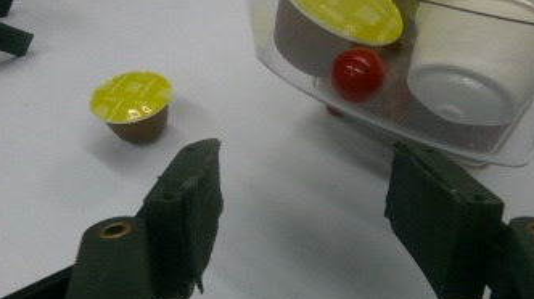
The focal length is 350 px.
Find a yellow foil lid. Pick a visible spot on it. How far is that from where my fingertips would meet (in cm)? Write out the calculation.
Where the fingertips would meet: at (300, 166), depth ≈ 11.2 cm
Yellow foil lid: at (129, 97), depth ≈ 22.9 cm
Ahead = object depth − fingertip depth = 22.9 − 11.2 = 11.7 cm
Right of the fingertips ≈ -10.3 cm
Down from the fingertips ≈ -3.7 cm
Total distance = √(ahead² + right² + down²) = √(11.7² + (-10.3)² + (-3.7)²) = 16.0 cm
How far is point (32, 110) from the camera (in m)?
0.274
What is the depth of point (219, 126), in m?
0.264
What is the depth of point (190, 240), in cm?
7.1
